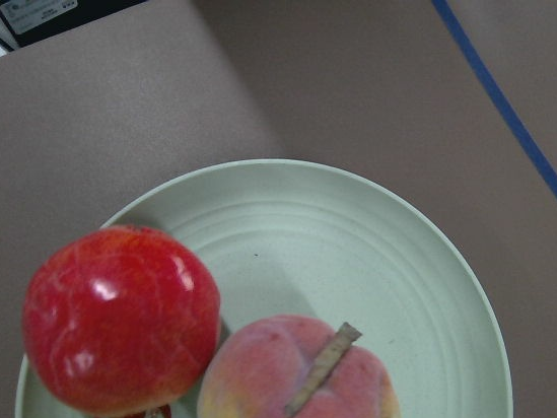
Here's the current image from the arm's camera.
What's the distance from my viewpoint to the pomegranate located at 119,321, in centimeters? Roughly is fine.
roughly 17 cm

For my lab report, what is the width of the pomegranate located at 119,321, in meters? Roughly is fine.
roughly 0.08 m

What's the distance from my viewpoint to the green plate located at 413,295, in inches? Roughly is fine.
roughly 10 in

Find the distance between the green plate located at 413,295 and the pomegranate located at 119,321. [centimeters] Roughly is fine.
roughly 15 cm

